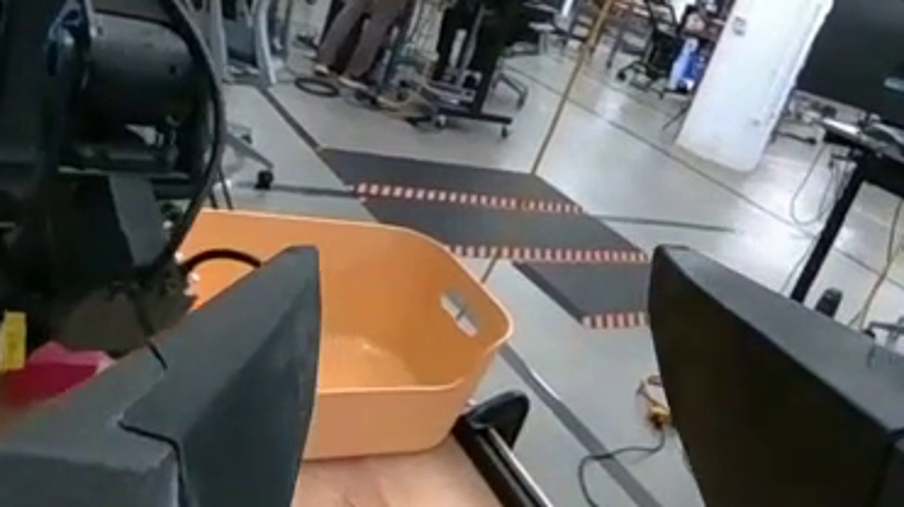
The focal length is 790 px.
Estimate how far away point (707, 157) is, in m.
5.426
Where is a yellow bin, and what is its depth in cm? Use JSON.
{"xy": [415, 325], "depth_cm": 73.2}
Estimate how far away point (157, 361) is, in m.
0.073
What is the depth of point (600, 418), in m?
2.499
